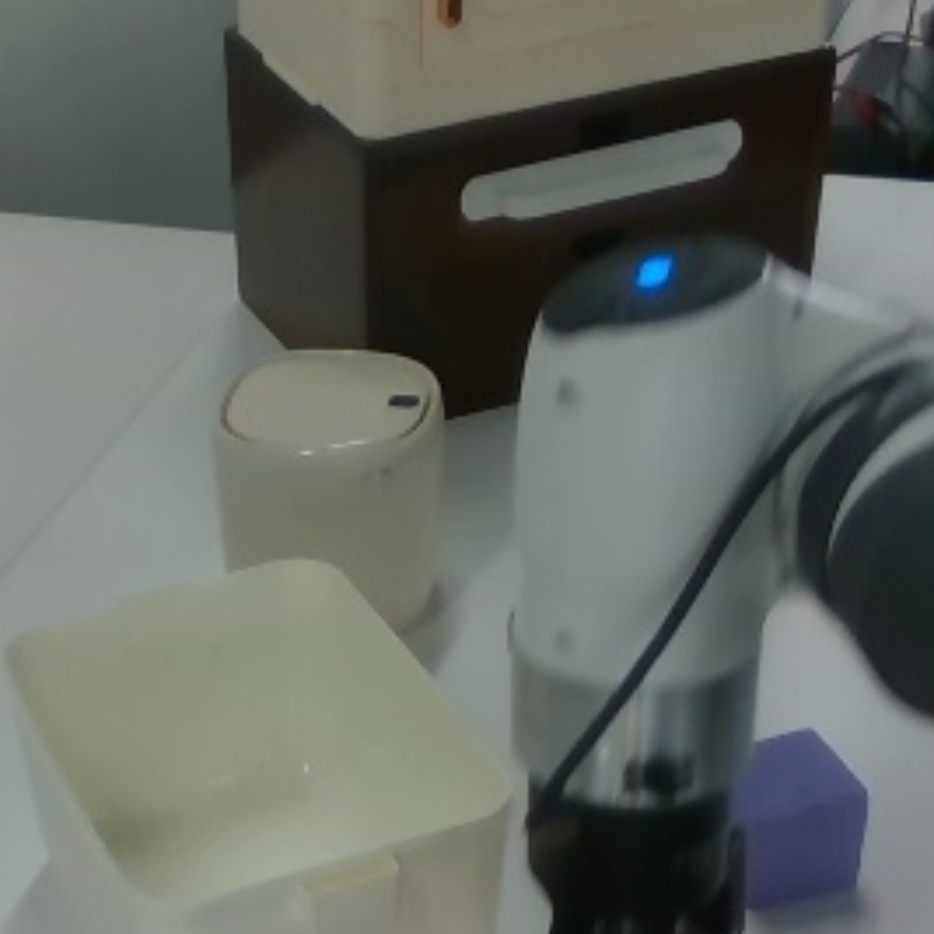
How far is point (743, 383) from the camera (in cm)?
67.3
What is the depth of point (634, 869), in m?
0.762
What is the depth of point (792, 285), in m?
0.690
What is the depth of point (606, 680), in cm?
72.1
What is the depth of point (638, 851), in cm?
75.9
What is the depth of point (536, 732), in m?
0.751
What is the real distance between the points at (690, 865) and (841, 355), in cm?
18.8
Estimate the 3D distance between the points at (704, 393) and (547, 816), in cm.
17.6
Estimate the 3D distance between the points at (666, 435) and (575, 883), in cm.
18.1
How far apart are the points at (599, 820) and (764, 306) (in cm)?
18.9
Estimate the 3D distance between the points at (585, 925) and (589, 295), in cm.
23.3
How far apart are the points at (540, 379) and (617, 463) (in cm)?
3.8
